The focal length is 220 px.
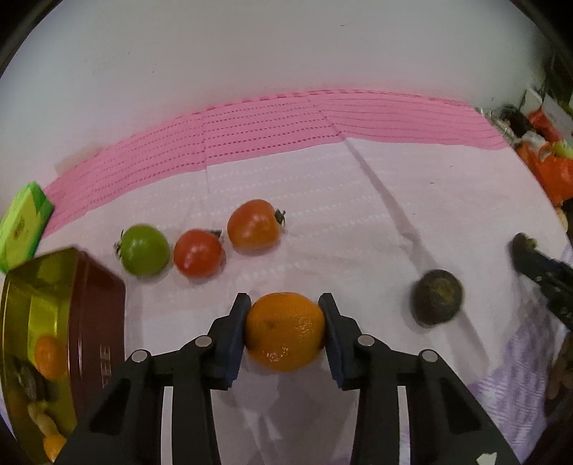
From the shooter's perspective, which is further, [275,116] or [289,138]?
[275,116]

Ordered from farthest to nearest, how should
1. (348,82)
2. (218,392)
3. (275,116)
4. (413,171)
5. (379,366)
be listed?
1. (348,82)
2. (275,116)
3. (413,171)
4. (218,392)
5. (379,366)

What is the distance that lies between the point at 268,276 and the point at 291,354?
0.06 meters

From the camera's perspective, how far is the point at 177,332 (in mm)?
117

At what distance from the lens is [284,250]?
14.6 cm

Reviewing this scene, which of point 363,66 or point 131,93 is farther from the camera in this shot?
point 363,66

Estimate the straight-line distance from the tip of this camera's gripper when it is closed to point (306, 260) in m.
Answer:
0.03

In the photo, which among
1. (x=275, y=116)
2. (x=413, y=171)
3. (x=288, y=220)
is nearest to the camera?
(x=288, y=220)

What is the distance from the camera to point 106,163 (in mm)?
215

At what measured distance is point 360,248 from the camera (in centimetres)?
14.6

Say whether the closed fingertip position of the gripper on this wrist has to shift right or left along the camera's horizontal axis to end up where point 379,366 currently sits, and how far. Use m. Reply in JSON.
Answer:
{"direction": "right", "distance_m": 0.032}

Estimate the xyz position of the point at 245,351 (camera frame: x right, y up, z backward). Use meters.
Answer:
(-0.022, -0.060, -0.112)

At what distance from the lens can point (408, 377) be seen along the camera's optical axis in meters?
0.06

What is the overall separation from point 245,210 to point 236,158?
93 millimetres

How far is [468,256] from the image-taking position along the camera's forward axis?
14.0cm

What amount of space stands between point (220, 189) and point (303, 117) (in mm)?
144

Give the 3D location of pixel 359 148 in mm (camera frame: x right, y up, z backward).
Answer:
(76, 97, -202)

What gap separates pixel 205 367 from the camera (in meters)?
0.07

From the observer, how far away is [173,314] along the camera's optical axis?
0.404ft

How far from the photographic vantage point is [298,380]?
0.10 metres

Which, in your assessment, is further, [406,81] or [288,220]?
[406,81]

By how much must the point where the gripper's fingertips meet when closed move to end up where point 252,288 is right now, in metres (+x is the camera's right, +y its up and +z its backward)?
(-0.019, 0.007, -0.002)

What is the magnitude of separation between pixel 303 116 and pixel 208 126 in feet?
0.38

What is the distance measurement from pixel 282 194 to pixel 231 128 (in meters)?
0.13

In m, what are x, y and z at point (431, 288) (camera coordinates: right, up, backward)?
(0.089, -0.027, -0.110)

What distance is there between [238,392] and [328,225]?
0.407ft

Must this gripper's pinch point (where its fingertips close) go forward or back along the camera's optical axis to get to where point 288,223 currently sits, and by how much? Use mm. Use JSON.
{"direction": "forward", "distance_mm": 27}
